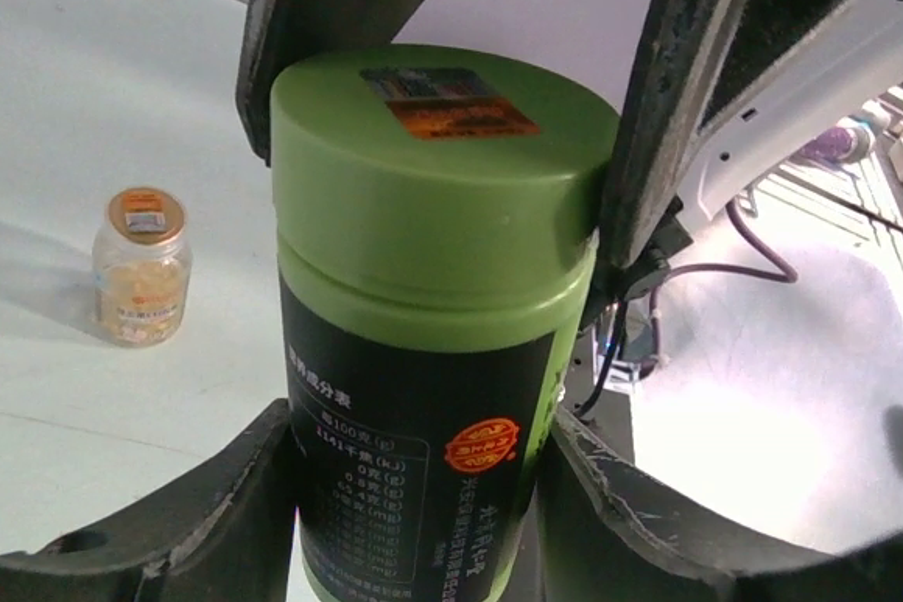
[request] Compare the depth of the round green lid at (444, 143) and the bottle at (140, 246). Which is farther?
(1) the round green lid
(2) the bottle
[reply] (2)
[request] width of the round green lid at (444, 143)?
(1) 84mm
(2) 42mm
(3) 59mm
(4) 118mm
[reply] (2)
